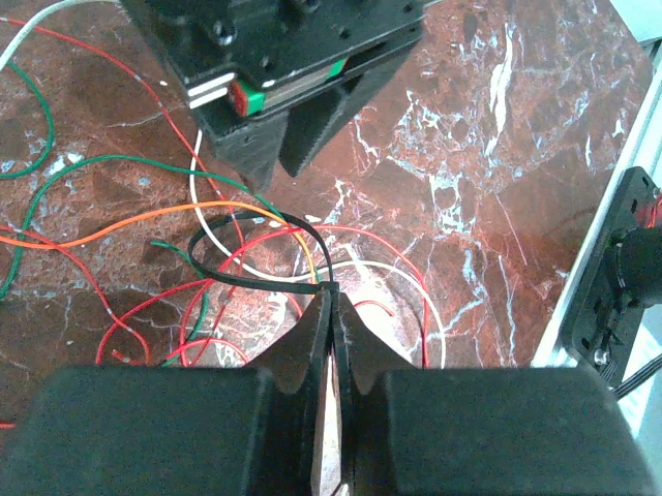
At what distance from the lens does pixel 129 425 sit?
3.2 centimetres

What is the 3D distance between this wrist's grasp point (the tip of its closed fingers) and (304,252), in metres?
0.077

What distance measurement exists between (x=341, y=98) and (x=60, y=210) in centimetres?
13.9

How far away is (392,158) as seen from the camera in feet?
0.851

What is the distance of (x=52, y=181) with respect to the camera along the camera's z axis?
17.3 centimetres

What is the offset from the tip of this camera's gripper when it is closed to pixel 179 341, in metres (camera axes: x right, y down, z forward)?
(-0.066, 0.026, 0.042)

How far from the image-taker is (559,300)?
311 millimetres

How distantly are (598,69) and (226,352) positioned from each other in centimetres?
41.4

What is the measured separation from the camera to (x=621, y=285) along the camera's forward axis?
1.035 feet

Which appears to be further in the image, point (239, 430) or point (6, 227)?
point (6, 227)

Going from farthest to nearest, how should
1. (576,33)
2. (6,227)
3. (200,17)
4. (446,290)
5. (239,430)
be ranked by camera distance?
1. (576,33)
2. (446,290)
3. (6,227)
4. (200,17)
5. (239,430)

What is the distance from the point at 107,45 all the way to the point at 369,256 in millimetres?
174

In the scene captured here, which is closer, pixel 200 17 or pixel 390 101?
pixel 200 17

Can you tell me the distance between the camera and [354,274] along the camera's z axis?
9.31 inches

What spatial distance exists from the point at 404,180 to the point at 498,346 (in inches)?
5.16

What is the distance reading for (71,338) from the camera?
6.81 inches

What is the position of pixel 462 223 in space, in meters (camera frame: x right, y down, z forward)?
(0.090, -0.018, 0.278)

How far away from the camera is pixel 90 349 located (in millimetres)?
175

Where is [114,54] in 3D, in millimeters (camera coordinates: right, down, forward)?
(-106, -95, 195)

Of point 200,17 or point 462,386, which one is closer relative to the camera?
point 462,386

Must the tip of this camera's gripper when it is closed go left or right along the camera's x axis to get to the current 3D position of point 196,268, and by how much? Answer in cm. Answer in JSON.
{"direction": "left", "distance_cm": 5.9}

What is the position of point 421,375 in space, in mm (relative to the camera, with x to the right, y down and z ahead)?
(8, 11, 34)

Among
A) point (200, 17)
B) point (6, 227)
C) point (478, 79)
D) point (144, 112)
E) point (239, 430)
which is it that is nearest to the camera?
point (239, 430)

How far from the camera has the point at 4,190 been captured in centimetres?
16.9

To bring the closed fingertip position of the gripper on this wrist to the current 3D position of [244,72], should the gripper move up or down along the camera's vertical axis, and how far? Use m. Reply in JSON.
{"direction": "up", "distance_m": 0.053}

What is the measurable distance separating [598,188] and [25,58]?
1.348 feet

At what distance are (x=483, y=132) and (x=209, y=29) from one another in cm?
26.6
